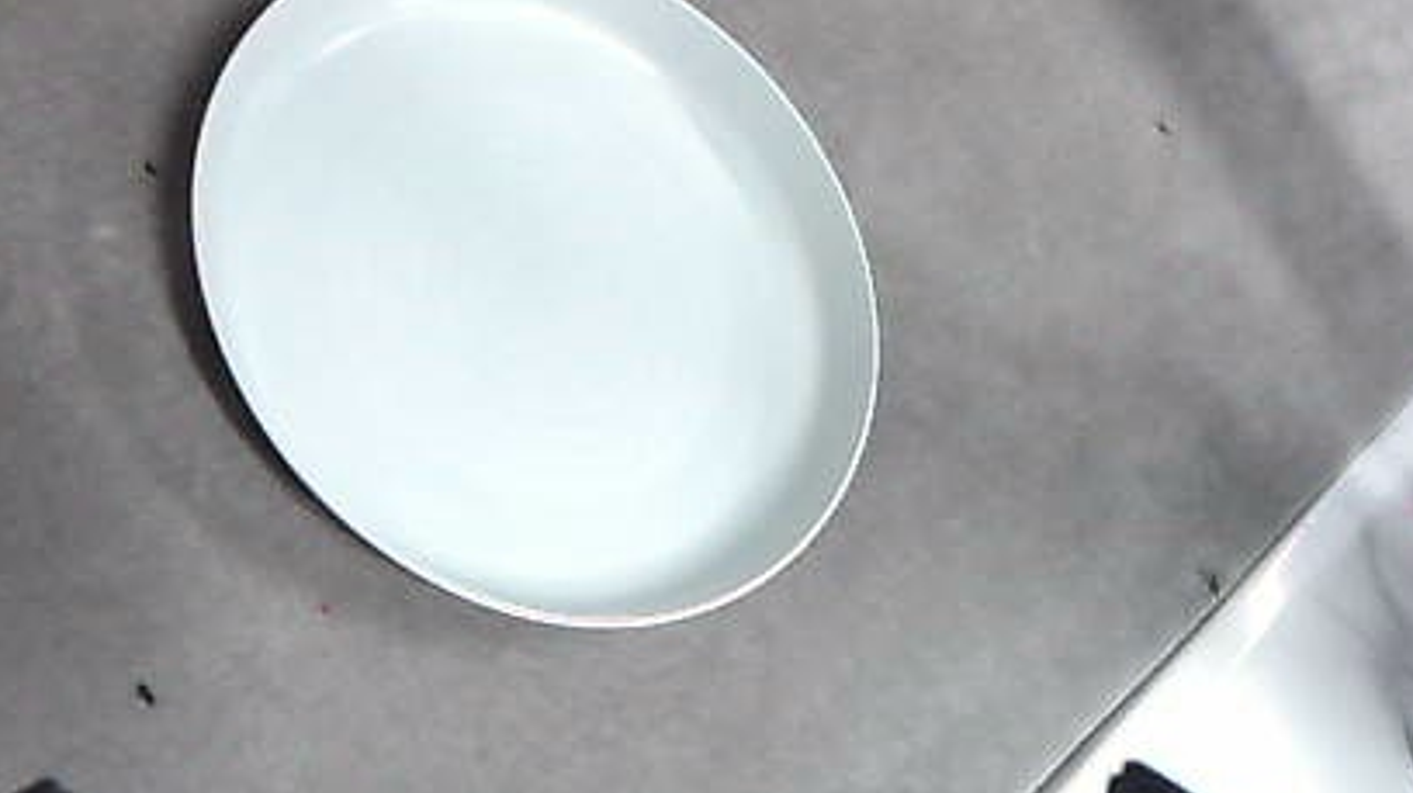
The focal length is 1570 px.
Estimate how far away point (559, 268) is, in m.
0.410
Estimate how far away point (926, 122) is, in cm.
49.4
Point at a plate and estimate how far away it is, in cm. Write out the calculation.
Pixel: (528, 247)
Endpoints: (269, 11), (803, 545)
Size in the image = √((803 - 269)² + (545 - 11)²) = 755 px
Real size ≈ 18.7 cm
Distance = focal length · real size / size in the image = 1570 · 18.7 / 755 = 38.9 cm
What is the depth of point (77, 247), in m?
0.357
